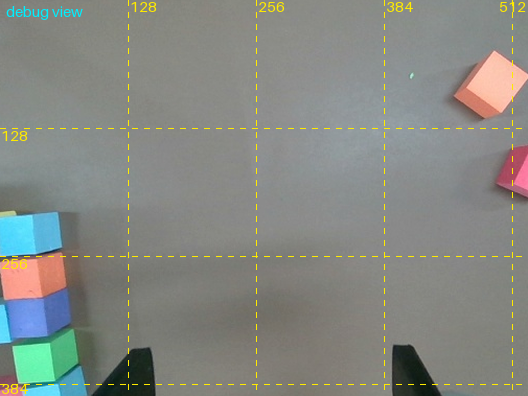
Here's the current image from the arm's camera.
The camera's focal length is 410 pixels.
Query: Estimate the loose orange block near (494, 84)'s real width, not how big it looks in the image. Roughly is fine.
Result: ~3 in
